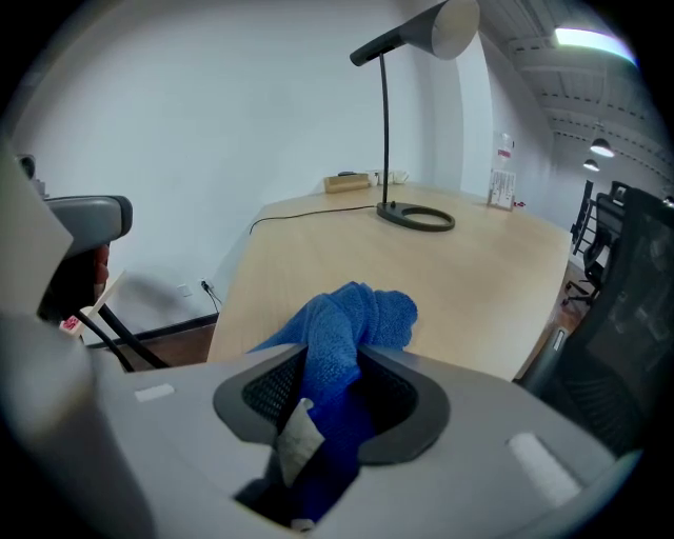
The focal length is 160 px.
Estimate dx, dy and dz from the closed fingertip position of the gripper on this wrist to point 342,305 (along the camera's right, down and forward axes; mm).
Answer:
(13, -23, 7)

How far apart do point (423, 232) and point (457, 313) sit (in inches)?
8.21

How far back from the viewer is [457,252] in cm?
22.9

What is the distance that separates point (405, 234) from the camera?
302mm

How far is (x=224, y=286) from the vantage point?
97.8cm

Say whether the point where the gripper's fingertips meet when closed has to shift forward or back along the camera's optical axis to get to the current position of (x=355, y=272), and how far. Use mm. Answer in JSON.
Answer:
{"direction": "forward", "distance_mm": 115}

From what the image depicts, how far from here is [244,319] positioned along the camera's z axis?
0.168m

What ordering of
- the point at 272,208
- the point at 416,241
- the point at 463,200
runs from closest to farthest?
the point at 416,241
the point at 463,200
the point at 272,208

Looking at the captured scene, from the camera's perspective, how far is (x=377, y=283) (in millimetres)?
195

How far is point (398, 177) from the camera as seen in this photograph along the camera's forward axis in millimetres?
867

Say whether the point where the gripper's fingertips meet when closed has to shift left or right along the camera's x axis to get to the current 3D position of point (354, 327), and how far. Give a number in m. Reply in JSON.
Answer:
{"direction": "right", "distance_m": 0.020}

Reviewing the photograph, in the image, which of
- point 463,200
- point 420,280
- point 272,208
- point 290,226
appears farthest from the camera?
point 272,208

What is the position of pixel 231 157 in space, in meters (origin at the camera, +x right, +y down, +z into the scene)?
(-0.539, -0.559, 0.643)

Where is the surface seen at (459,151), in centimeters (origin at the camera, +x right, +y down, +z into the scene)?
(85.8, -78.4, 78.0)

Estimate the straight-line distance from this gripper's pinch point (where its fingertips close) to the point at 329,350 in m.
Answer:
0.021

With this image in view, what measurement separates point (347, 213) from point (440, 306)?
0.382 metres

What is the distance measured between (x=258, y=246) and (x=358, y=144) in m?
0.882

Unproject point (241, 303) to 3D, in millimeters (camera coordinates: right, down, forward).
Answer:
(-125, 52, 192)

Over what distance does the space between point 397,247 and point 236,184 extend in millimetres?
884

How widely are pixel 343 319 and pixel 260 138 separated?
3.153 ft

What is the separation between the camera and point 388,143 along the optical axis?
0.323m

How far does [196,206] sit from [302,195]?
0.622m

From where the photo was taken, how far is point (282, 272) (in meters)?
0.242

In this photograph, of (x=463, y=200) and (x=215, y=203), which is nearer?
(x=463, y=200)

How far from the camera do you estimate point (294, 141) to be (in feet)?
2.322

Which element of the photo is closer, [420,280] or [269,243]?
[420,280]

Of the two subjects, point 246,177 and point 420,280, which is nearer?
point 420,280
